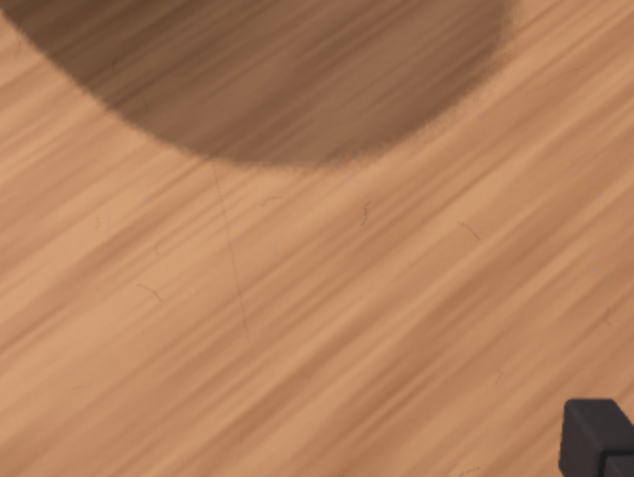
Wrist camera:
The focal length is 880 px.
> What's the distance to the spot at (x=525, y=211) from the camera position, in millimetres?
187 millimetres
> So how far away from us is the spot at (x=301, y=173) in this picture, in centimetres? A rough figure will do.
19 centimetres
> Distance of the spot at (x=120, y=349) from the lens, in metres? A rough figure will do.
0.17 metres
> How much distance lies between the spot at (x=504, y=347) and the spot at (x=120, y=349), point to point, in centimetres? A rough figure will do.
7 centimetres
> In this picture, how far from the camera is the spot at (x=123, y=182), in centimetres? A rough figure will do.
18 centimetres
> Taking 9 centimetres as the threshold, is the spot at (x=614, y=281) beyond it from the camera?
yes
